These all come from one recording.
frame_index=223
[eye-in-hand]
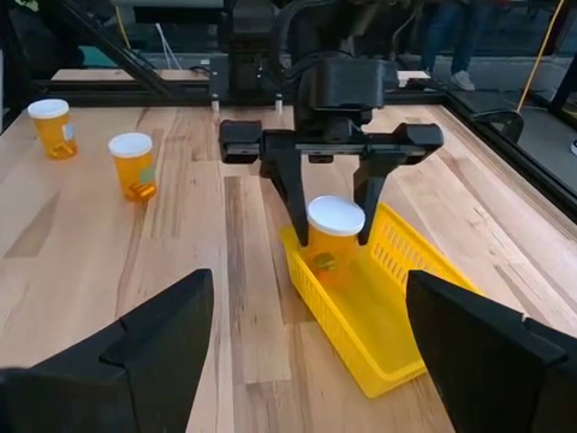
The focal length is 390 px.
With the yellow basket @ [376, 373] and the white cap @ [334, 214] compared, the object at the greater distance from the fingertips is the white cap.
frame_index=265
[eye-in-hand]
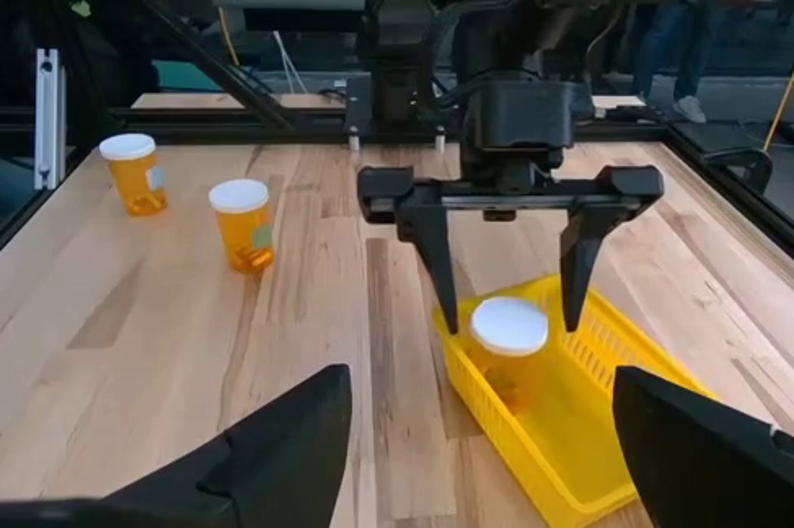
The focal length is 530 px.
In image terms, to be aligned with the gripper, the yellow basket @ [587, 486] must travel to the left.
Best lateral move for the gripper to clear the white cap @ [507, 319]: left.
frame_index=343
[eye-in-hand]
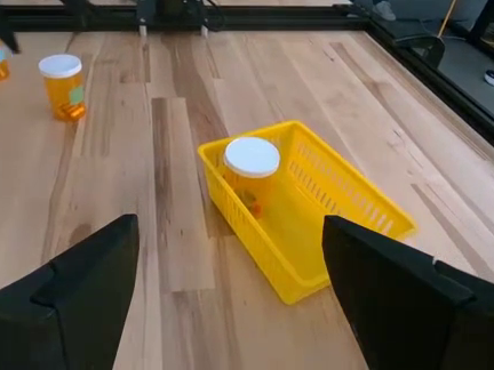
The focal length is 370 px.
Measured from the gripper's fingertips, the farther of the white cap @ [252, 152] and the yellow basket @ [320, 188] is the yellow basket.
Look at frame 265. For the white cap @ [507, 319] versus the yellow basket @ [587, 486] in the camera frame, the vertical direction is up.
